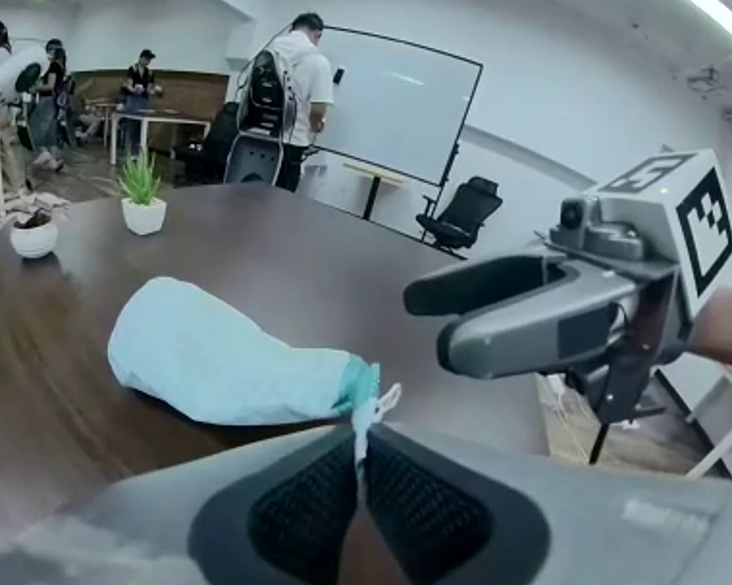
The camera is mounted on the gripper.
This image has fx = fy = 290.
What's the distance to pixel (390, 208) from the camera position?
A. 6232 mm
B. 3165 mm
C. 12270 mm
B
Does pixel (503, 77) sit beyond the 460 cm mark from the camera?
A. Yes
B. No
B
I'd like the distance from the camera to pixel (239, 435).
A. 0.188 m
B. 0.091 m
A
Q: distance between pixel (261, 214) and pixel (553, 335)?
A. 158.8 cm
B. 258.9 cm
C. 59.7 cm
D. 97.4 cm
C
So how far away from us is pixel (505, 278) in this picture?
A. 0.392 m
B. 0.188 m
B
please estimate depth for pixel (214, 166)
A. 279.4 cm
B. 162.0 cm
A
